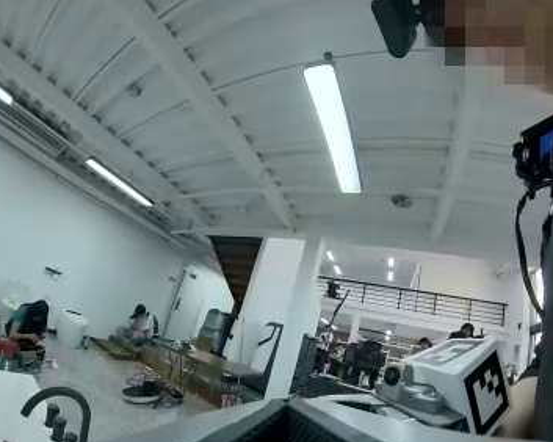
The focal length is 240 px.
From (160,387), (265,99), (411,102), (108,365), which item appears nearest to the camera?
(411,102)

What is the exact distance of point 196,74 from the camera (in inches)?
73.33

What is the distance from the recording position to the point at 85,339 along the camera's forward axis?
118.18 inches

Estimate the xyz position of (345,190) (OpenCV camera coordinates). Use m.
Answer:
(0.637, -0.299, 2.208)

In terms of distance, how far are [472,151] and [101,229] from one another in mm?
5508

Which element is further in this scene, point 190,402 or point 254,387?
point 254,387

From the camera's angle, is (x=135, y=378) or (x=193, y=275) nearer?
(x=135, y=378)

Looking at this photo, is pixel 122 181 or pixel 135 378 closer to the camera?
pixel 135 378

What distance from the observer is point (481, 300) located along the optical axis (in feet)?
18.075

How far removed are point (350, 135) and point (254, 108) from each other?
927 millimetres

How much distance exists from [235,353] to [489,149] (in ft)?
12.618

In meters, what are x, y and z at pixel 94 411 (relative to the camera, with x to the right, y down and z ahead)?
(-1.722, 1.600, 1.385)

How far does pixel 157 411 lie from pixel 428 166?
3.729m

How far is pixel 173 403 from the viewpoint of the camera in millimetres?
2198

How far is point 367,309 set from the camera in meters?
5.996

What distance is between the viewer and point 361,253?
509.9cm

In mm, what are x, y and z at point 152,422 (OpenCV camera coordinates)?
(-1262, 1867, 1601)

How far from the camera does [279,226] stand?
3654 millimetres

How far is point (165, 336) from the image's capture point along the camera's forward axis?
419.7 cm

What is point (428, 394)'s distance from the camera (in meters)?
0.120

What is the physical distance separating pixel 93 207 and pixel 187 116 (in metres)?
3.000

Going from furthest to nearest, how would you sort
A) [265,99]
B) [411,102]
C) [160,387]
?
[160,387] > [265,99] > [411,102]

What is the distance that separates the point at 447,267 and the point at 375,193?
5907mm
